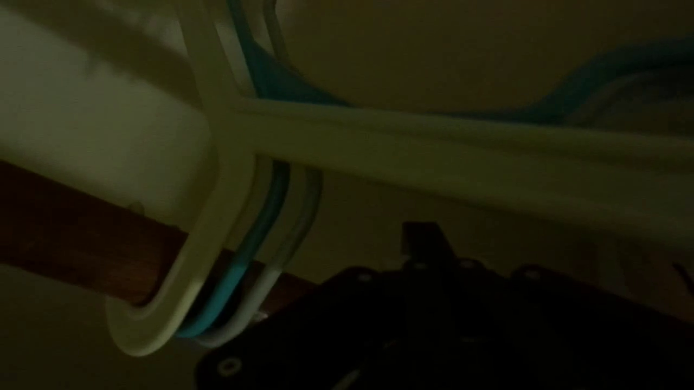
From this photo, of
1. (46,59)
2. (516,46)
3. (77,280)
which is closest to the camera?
(77,280)

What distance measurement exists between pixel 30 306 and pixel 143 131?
0.689 ft

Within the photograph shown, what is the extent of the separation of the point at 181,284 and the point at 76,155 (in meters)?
0.288

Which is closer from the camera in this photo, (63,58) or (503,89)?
(63,58)

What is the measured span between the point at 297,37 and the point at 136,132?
17.2cm

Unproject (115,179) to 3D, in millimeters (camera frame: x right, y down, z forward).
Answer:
(-217, -16, 370)

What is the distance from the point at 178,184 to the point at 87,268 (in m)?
0.258

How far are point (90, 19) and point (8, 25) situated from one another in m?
0.060

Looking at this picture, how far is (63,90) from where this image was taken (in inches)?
13.35

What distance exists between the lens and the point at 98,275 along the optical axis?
0.142 metres

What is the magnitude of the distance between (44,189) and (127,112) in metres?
0.251

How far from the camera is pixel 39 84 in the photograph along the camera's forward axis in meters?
0.334

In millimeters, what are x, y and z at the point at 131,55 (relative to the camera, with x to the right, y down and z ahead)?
(-187, -122, 342)

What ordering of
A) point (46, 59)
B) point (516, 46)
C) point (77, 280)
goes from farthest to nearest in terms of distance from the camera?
point (516, 46)
point (46, 59)
point (77, 280)

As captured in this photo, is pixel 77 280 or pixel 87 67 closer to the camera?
pixel 77 280

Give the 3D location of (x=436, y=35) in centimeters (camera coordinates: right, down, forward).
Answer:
(8.9, -16.6, 40.8)

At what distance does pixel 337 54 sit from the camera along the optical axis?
1.276ft

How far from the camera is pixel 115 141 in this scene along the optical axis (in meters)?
0.361

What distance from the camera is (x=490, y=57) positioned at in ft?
1.409

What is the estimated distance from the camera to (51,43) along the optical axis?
32.7cm

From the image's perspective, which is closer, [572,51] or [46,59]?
[46,59]

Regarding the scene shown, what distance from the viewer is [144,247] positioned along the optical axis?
14.9cm

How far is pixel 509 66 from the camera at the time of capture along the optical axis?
1.437ft
